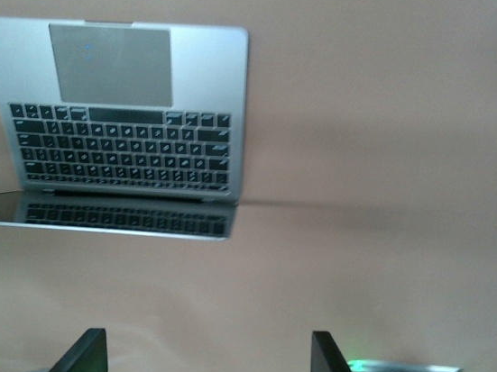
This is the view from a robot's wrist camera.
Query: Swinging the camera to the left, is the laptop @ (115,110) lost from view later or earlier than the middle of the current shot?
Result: later
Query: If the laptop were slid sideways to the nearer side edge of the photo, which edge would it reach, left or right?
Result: left
